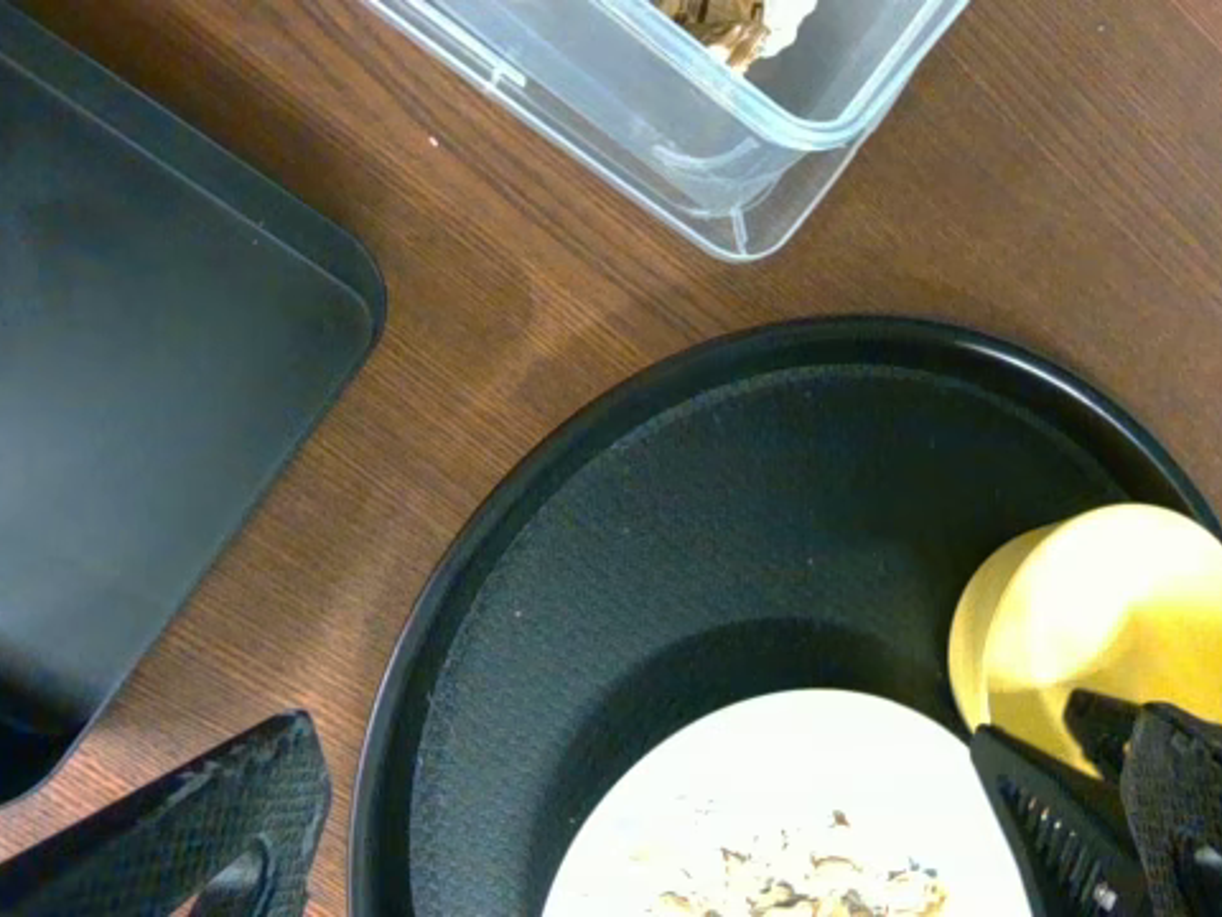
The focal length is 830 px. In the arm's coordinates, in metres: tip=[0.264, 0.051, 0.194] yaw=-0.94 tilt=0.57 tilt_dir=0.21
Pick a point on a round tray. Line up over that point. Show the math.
Round tray: at (726, 546)
Where the gripper would land: (581, 587)
Gap right in the picture ≈ 0.053 m
Gap up in the picture ≈ 0.015 m
Picture right, in the arm's axes = (cos(yaw), sin(yaw)) = (cos(-0.94), sin(-0.94)) = (0.590, -0.808)
Picture up, in the arm's axes = (-sin(yaw), cos(yaw)) = (0.808, 0.590)
Move = gap right · picture right + gap up · picture up = 0.053 · (0.590, -0.808) + 0.015 · (0.808, 0.590) = (0.043, -0.034) m
New position = tip + move = (0.264, 0.051) + (0.043, -0.034) = (0.307, 0.017) m
Length of the move = √(0.043² + (-0.034)²) = 0.055 m
Already lined up (within 0.02 m)? 0.055 ≥ 0.02, so no
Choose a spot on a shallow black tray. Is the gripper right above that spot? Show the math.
Shallow black tray: at (151, 306)
Where the gripper would land: (581, 587)
Gap right in the picture ≈ -0.138 m
Gap up in the picture ≈ 0.089 m
Picture right, in the arm's axes = (cos(yaw), sin(yaw)) = (cos(-0.94), sin(-0.94)) = (0.590, -0.808)
Picture up, in the arm's axes = (-sin(yaw), cos(yaw)) = (0.808, 0.590)
Move = gap right · picture right + gap up · picture up = -0.138 · (0.590, -0.808) + 0.089 · (0.808, 0.590) = (-0.010, 0.164) m
New position = tip + move = (0.264, 0.051) + (-0.010, 0.164) = (0.254, 0.215) m
Length of the move = √((-0.010)² + 0.164²) = 0.164 m
Lined up (within 0.02 m)? 0.164 ≥ 0.02, so no
